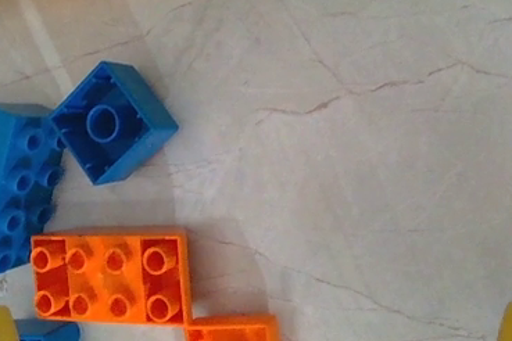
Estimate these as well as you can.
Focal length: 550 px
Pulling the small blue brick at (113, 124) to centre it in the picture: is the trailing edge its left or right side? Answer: Left.
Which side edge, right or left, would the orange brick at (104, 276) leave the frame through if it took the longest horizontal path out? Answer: Right.
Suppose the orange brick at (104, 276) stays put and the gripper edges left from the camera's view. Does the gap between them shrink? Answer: Yes.
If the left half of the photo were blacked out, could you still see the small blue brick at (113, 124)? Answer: No.
